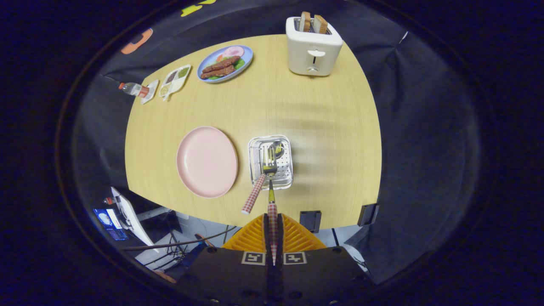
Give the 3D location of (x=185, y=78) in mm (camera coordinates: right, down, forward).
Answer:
(-339, -331, 341)

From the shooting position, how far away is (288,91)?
33.2cm

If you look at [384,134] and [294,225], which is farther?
[384,134]

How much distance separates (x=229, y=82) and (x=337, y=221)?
0.560 meters

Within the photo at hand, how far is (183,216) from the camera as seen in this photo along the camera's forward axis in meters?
1.114

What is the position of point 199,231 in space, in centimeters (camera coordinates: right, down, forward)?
(-85.1, 96.8, 110.9)

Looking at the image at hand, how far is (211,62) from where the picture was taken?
33.4 centimetres

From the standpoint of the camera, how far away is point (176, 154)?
354 millimetres

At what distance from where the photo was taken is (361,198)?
30.4 centimetres

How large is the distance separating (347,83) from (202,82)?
476 mm

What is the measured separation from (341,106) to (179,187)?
56.6 cm

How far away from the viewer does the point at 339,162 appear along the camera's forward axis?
12.35 inches

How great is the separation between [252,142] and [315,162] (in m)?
0.162

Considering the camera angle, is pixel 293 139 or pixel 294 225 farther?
pixel 293 139

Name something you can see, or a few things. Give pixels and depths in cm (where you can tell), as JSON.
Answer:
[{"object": "wire cutlery holder", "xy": [285, 163]}, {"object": "pink plate", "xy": [206, 161], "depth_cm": 34.1}]

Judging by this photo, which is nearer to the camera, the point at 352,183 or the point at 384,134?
the point at 352,183

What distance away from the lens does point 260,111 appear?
33.6 centimetres

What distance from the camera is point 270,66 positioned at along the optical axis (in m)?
0.337
